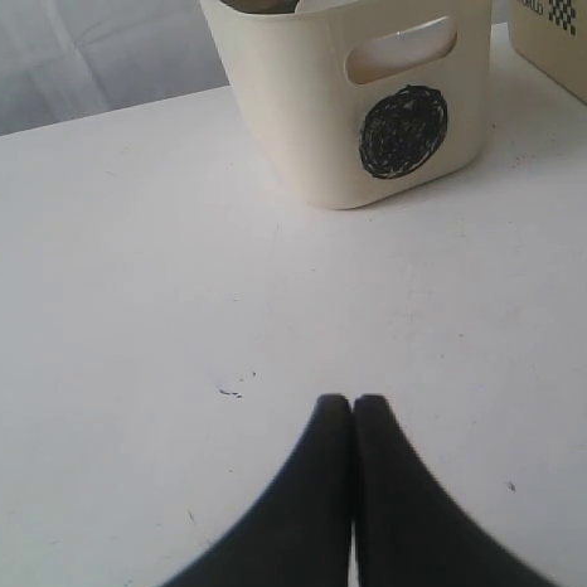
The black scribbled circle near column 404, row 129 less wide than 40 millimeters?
No.
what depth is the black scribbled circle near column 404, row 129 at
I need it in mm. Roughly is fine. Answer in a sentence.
The depth is 420 millimeters.
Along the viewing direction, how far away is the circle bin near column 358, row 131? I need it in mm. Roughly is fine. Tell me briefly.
Estimated at 407 millimeters.
